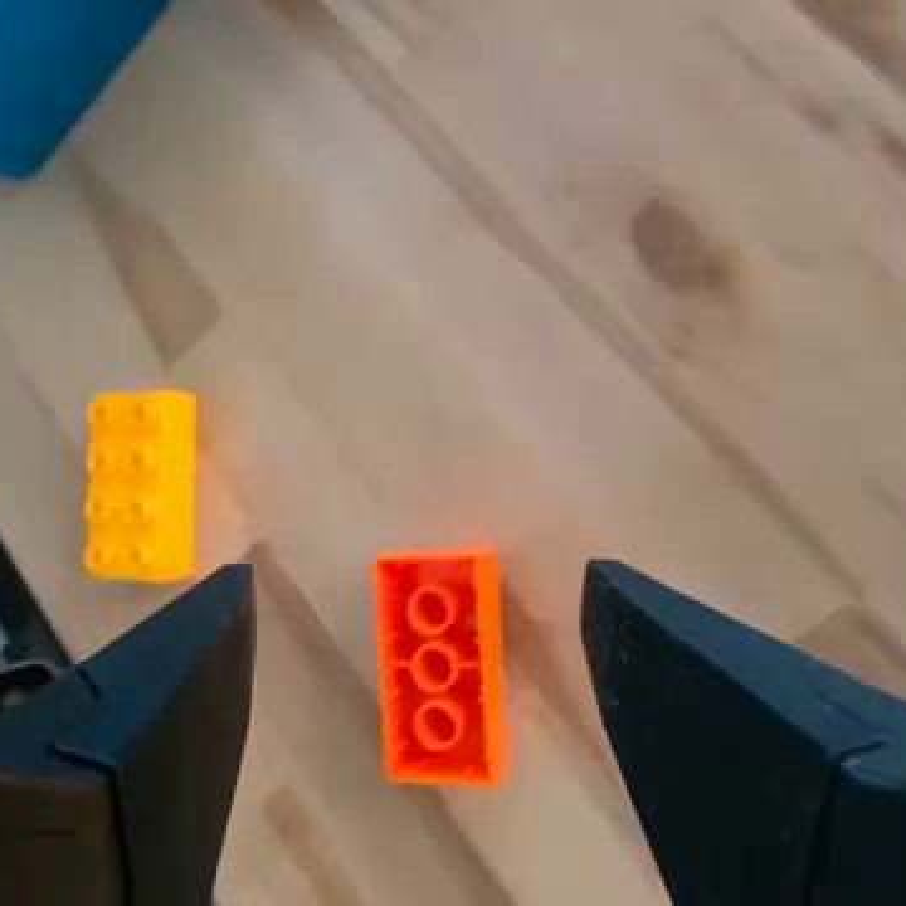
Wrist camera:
Q: If the arm must approach the yellow block near <142, 484> from the side without crossing over the orange-red block near <441, 668> in the image, should it come from the right or left?
A. left B. right
A: A.
Q: Starting your eye at the orange-red block near <441, 668> in the image and moving it to the yellow block near <142, 484>, does your gaze move right or left?
A. left B. right
A: A.
